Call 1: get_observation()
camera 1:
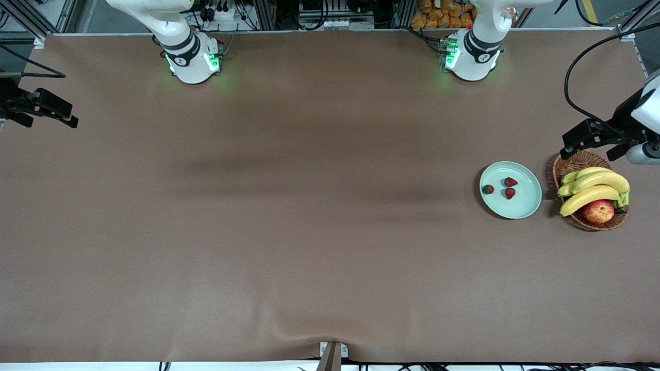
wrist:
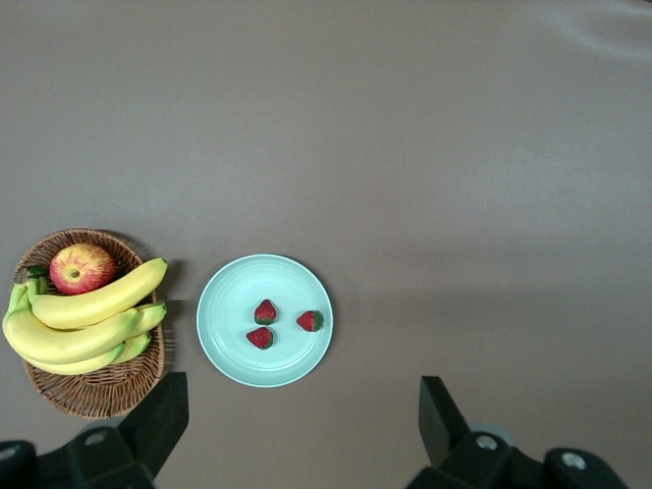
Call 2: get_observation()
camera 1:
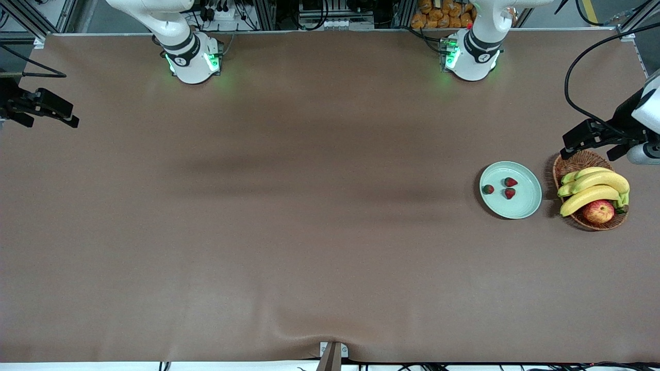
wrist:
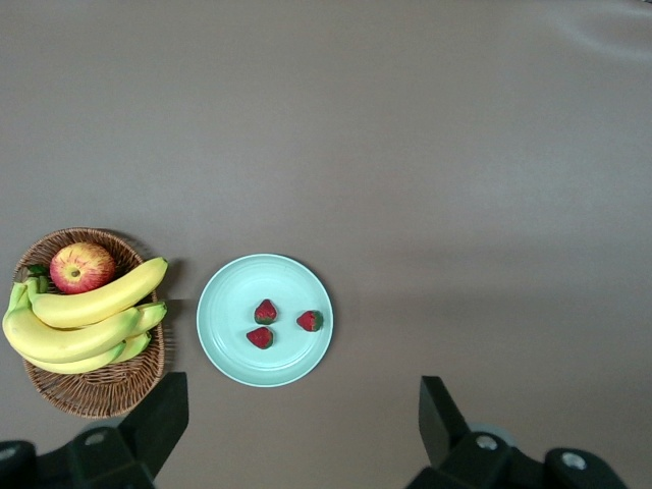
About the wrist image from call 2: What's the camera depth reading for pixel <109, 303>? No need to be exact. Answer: 0.50 m from the camera.
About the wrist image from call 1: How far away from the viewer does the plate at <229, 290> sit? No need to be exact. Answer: It's about 0.59 m away.
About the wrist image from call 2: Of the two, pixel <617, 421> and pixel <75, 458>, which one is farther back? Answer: Pixel <617, 421> is further.
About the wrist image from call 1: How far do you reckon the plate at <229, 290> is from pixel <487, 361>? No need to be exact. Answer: That's roughly 0.41 m.
